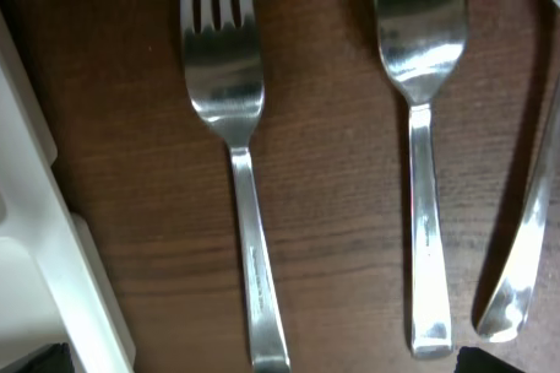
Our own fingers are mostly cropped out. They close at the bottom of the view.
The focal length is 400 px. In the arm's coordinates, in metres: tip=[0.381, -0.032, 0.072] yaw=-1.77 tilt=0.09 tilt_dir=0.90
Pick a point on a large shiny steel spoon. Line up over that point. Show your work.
Large shiny steel spoon: at (517, 282)
Going straight down, the gripper lands at: (276, 230)
Gap right in the image ≈ 0.102 m
Gap up in the image ≈ -0.018 m
Image right, in the arm's axes = (cos(yaw), sin(yaw)) = (cos(-1.77), sin(-1.77)) = (-0.198, -0.980)
Image up, in the arm's axes = (-sin(yaw), cos(yaw)) = (0.980, -0.198)
Move = gap right * image right + gap up * image up = 0.102 * (-0.198, -0.980) + (-0.018) * (0.980, -0.198) = (-0.038, -0.096) m
New position = tip + move = (0.381, -0.032) + (-0.038, -0.096) = (0.343, -0.128) m
Distance to move = sqrt((-0.038)^2 + (-0.096)^2) = 0.103 m
Lined up before moving (within 0.02 m)? 0.103 >= 0.02, so no
